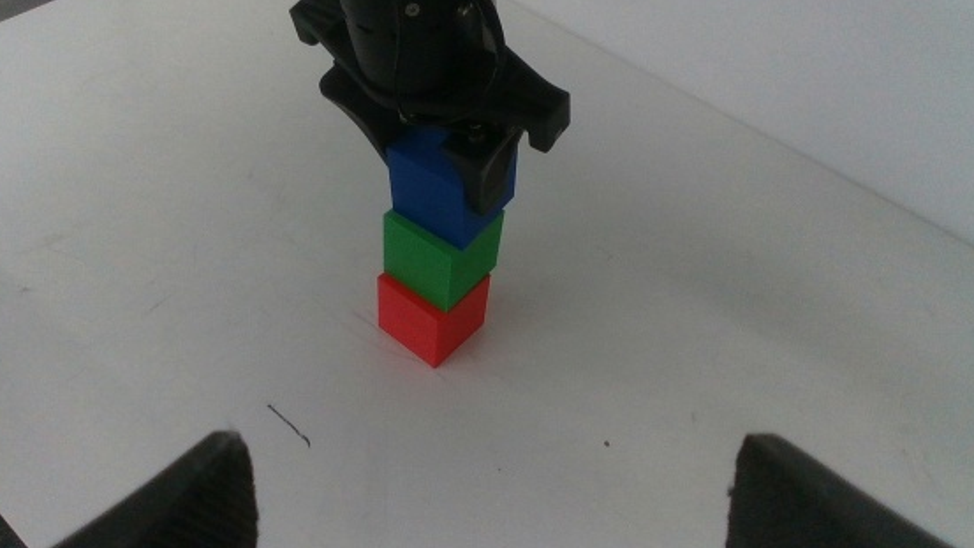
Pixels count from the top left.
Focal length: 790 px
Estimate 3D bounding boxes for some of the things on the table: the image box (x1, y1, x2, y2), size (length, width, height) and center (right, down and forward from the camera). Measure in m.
- red cube: [379, 273, 490, 367]; [0.067, 0.033, 0.051]; [-0.033, 0.032, 0.486] m

